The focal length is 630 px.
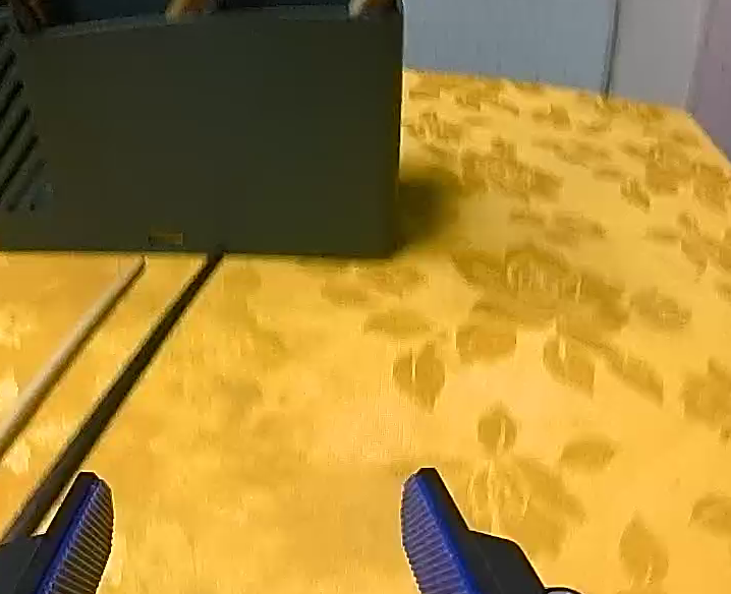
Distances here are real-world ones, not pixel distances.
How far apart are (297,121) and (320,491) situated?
0.463 ft

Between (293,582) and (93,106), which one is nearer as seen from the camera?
(293,582)

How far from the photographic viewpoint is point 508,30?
2.888 feet

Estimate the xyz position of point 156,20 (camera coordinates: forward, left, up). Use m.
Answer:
(0.214, 0.076, 0.107)

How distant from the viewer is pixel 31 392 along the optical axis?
0.209 metres

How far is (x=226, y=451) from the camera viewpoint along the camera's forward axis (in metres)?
0.196

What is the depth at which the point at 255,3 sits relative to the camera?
0.817 feet

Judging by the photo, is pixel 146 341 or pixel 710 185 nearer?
pixel 146 341

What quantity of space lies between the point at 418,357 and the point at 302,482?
71 millimetres

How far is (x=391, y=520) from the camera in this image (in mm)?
179

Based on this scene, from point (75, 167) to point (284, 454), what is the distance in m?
0.161

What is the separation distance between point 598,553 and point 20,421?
201mm

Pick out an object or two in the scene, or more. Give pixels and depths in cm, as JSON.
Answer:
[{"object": "dark chopstick", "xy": [131, 377], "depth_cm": 21.8}, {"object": "pale wooden chopstick", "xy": [19, 423], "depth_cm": 19.8}, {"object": "dark green utensil holder", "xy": [203, 133], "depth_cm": 24.4}, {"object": "yellow tablecloth", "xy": [569, 327], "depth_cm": 25.3}]

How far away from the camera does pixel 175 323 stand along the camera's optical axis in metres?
0.245

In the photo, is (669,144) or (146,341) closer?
(146,341)

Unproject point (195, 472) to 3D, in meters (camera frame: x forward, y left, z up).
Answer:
(0.188, 0.053, -0.056)

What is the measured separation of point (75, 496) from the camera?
9.9 centimetres

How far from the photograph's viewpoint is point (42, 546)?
8.4 cm
